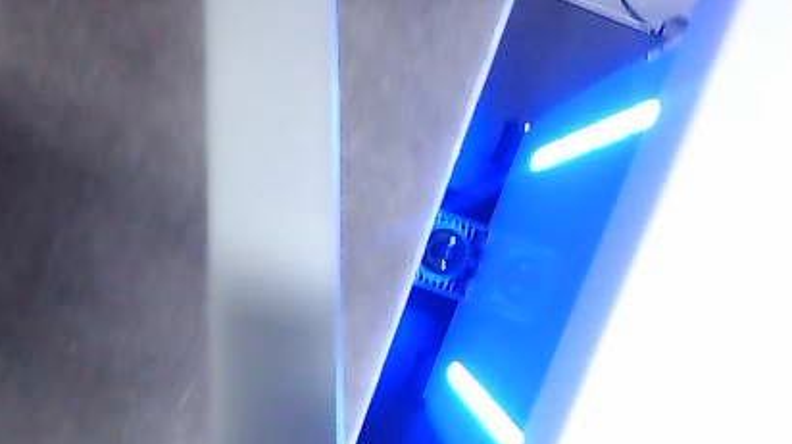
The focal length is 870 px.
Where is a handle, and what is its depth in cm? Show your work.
Position in the image: (273, 258)
Opposite edges: (210, 336), (340, 336)
Apparent size = 340 - 210 = 130 px
True size: about 1.7 cm
Depth = focal length * true size / apparent size = 870 * 1.7 / 130 = 11.4 cm
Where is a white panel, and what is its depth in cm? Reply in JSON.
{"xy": [725, 356], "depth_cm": 22.3}
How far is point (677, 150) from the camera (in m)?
0.219
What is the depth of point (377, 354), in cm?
21.6
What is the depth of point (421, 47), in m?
0.207
